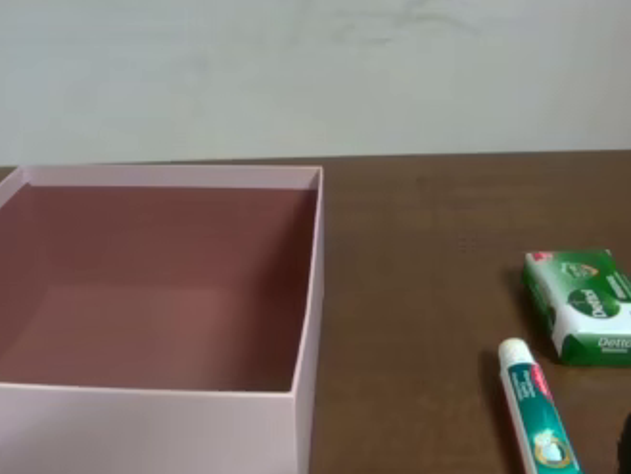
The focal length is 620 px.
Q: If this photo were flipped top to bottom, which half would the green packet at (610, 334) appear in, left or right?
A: right
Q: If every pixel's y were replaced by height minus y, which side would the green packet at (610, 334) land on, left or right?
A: right
